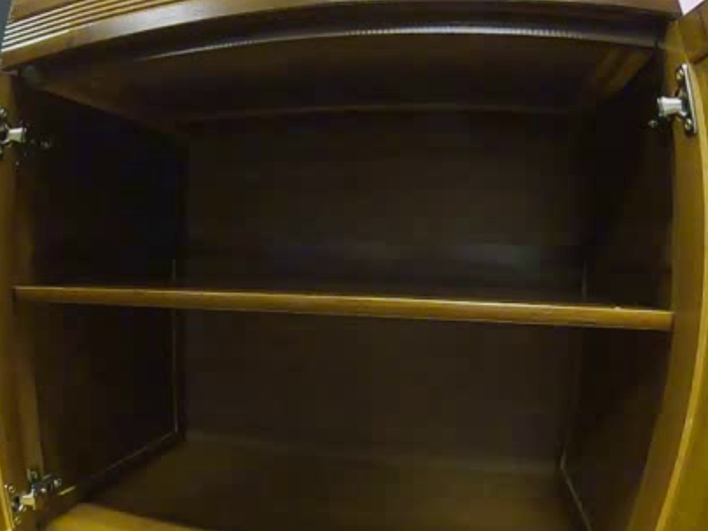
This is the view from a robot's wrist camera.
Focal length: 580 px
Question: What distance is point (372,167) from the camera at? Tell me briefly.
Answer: Point (372,167) is at a depth of 73.2 centimeters.

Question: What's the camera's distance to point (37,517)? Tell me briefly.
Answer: The estimated depth of point (37,517) from the camera is 43.9 centimeters.

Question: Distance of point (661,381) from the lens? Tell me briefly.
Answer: Measured from the camera, point (661,381) is 34.5 centimeters away.

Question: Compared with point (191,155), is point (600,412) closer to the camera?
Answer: yes

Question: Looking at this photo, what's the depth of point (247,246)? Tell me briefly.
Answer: Point (247,246) has a depth from the camera of 75.7 centimeters.

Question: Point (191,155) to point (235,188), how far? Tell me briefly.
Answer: The estimated distance from point (235,188) to point (191,155) is 9.4 centimeters.

